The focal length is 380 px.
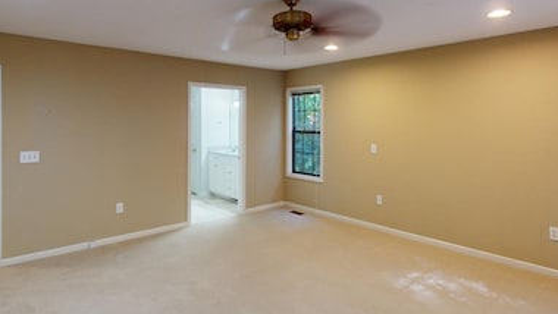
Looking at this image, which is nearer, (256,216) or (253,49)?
(253,49)

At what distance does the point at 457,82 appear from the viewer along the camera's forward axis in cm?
420

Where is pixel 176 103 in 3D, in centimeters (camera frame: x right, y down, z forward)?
(-137, -74, 507)

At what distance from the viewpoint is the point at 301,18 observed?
2517mm

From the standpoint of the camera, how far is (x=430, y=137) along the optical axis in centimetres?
451

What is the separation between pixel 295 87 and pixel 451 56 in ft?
8.40

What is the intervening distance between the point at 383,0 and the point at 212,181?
518 centimetres

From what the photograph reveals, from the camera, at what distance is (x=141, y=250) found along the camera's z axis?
4.38 m

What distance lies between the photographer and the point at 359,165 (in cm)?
535

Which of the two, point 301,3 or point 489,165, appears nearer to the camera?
point 301,3

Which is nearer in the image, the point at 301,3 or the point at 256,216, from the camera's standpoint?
the point at 301,3

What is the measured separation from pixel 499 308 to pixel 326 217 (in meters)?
2.92

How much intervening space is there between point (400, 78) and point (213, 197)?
417 centimetres

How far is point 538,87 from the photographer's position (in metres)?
3.62

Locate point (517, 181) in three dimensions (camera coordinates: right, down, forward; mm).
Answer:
(2407, 228, 3860)

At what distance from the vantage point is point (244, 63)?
556cm

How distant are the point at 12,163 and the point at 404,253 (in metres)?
4.25

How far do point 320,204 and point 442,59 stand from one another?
2.78 metres

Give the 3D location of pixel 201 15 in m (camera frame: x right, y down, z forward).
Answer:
(-0.64, -1.18, 3.05)

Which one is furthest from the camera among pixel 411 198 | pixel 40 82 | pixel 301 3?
pixel 411 198

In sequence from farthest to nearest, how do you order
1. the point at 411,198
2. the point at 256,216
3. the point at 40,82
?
1. the point at 256,216
2. the point at 411,198
3. the point at 40,82

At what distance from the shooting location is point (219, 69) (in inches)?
215

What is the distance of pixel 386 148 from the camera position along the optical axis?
4.99m
